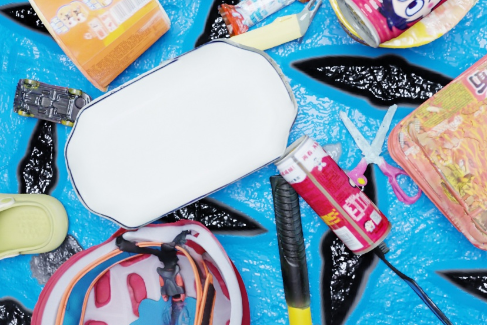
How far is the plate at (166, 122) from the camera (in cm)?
61.3
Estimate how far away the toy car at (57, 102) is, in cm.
68.4
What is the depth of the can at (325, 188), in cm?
58.8
